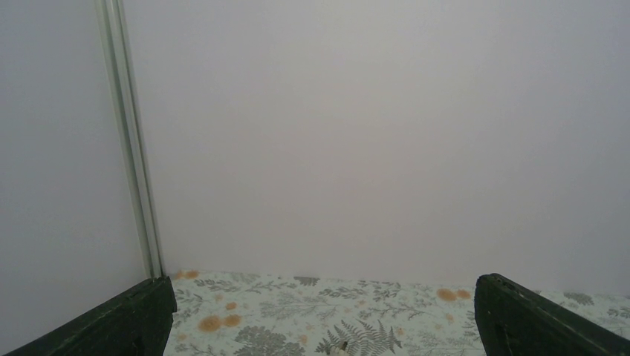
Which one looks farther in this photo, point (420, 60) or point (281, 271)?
point (281, 271)

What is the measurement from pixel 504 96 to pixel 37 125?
71.9 centimetres

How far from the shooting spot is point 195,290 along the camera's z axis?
68.1cm

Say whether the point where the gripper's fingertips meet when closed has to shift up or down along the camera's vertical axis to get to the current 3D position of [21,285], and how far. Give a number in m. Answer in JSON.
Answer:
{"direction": "down", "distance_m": 0.103}

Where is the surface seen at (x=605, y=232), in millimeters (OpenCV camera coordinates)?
(603, 116, 663)

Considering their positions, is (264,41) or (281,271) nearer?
(264,41)

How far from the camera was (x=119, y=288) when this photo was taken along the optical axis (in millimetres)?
607

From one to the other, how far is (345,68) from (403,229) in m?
0.35

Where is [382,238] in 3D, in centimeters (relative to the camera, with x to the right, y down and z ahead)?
(14.1, 13.2, 69.0)

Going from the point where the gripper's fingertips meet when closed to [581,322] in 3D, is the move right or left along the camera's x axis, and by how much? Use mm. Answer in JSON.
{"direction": "right", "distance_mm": 50}

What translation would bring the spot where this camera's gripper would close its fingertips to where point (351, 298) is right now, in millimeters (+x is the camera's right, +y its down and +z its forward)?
(73, 223, 585)

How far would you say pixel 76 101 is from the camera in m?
0.48

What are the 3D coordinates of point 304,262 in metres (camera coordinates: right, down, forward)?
(-0.025, 0.191, 0.722)

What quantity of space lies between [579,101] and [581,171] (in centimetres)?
14.0

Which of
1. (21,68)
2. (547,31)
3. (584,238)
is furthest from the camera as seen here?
(584,238)

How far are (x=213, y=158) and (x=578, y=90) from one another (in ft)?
2.22

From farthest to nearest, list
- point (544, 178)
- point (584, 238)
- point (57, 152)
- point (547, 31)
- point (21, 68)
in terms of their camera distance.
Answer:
point (584, 238) > point (544, 178) > point (547, 31) > point (57, 152) > point (21, 68)

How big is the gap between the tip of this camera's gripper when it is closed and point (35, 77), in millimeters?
505

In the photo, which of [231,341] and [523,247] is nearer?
[231,341]

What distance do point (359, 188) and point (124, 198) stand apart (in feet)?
1.49

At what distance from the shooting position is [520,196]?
64.0cm

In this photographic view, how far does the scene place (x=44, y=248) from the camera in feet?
1.42

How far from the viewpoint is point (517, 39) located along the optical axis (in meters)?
0.53

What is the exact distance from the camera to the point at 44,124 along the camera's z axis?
42.4 centimetres

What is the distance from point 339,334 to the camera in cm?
59.0

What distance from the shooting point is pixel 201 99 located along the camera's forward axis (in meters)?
0.59

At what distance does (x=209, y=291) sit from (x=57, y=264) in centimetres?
29.0
